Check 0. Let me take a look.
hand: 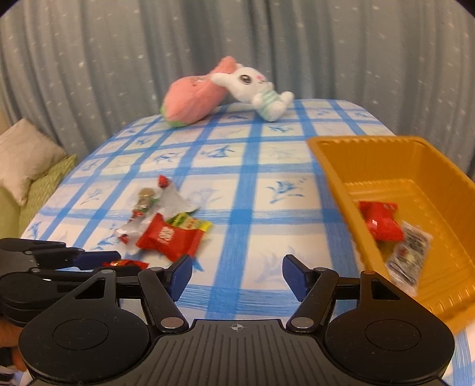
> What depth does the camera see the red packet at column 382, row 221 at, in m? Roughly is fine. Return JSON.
{"estimate_m": 0.19}
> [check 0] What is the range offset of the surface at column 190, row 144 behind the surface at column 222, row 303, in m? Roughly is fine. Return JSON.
{"estimate_m": 0.27}
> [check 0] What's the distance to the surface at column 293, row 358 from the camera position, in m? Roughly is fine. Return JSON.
{"estimate_m": 0.04}
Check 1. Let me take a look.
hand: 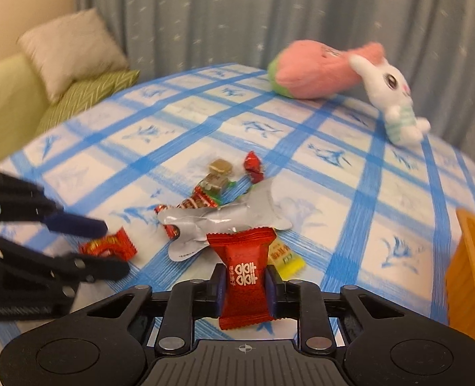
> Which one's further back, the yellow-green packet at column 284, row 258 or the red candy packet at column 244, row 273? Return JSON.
{"estimate": "yellow-green packet"}
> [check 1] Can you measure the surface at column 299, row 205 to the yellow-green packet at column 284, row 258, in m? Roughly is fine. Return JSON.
{"estimate_m": 0.08}
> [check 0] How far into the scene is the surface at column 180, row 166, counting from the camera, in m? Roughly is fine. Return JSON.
{"estimate_m": 0.39}
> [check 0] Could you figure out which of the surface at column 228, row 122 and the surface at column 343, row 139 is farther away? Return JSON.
{"estimate": "surface at column 228, row 122"}
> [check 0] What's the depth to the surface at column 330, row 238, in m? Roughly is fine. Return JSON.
{"estimate_m": 0.23}
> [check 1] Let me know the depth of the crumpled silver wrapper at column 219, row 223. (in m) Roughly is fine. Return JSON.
{"estimate_m": 0.19}
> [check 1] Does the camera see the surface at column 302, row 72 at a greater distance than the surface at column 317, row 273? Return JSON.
{"estimate": true}
